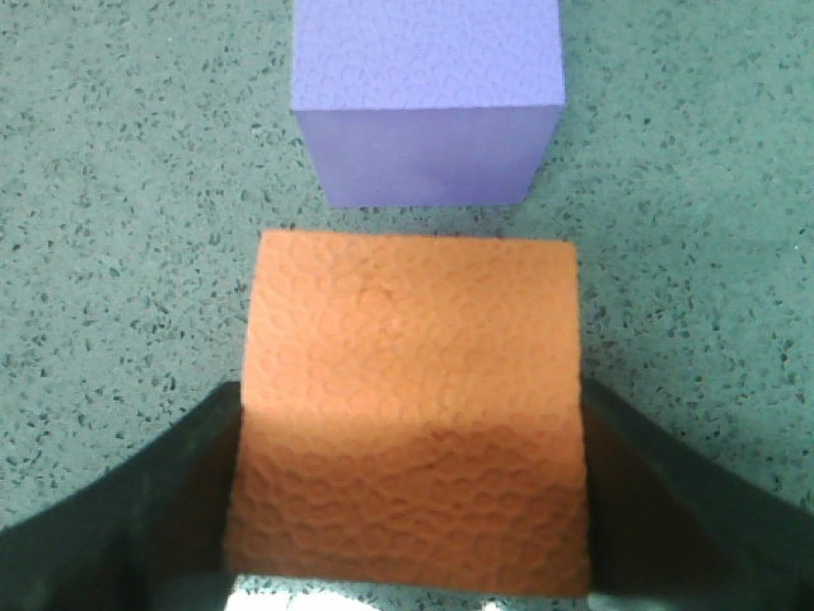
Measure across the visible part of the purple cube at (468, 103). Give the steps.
Physical size ≈ 6.0 cm
Edges: (293, 103), (564, 103)
Apparent size = 564 - 293 = 271 px
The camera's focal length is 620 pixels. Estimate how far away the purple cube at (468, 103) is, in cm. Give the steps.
Depth = focal length × physical size / apparent size = 620 × 6.0 / 271 = 13.7 cm
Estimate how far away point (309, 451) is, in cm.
10.1
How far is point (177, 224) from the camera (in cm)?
19.6
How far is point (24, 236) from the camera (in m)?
0.197
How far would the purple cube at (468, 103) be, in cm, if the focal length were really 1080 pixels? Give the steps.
Depth = focal length × physical size / apparent size = 1080 × 6.0 / 271 = 23.9 cm
